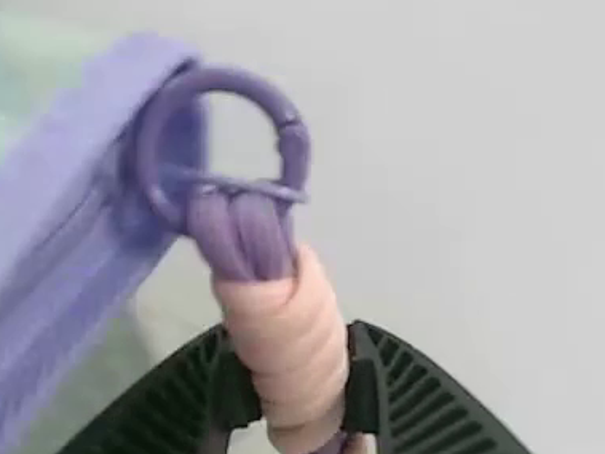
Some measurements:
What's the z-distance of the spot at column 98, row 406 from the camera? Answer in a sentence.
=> It's roughly 51.9 cm from the lens.
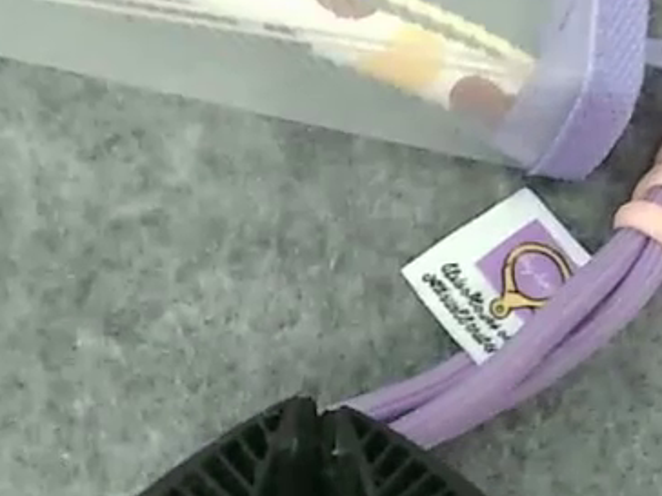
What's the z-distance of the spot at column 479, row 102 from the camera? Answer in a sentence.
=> It's roughly 14.0 cm from the lens.
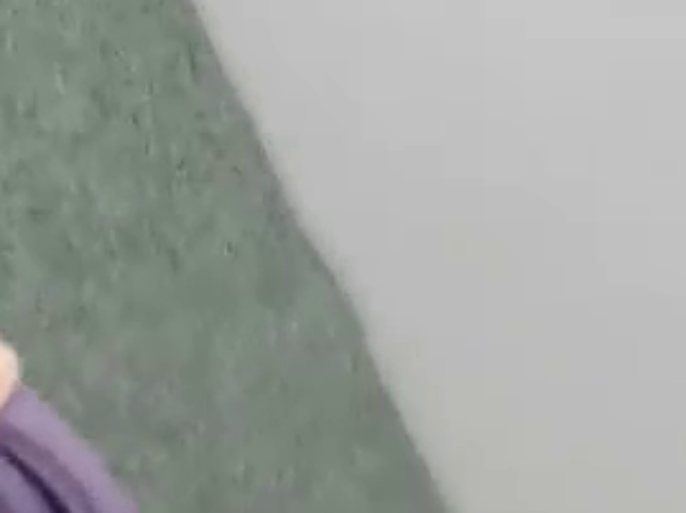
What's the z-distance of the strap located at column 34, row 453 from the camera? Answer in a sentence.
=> It's roughly 8.8 cm from the lens.
